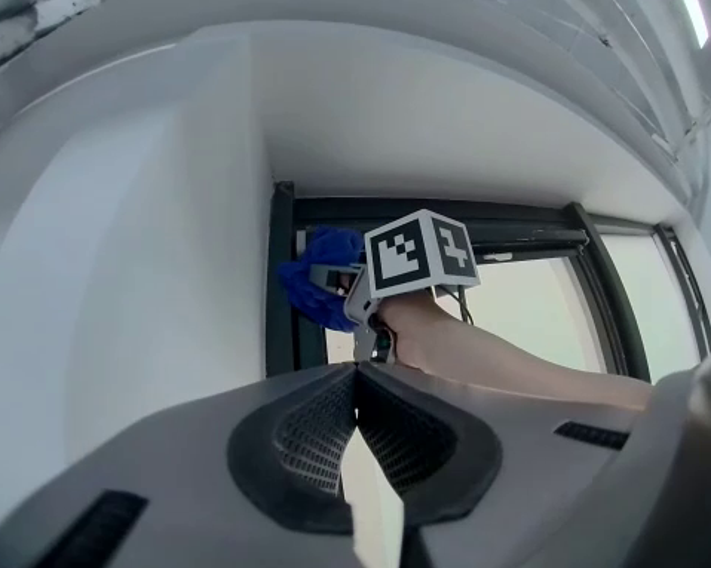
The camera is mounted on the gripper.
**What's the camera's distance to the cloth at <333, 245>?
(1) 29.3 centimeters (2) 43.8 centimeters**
1

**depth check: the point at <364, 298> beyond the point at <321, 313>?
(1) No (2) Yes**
1

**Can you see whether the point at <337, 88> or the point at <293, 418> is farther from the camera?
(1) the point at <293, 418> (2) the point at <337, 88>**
2

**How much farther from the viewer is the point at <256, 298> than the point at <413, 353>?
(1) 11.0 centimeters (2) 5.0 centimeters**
2

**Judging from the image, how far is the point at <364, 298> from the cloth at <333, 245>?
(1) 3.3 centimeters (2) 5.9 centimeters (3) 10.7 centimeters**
3

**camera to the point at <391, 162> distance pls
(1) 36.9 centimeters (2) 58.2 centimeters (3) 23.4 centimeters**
1

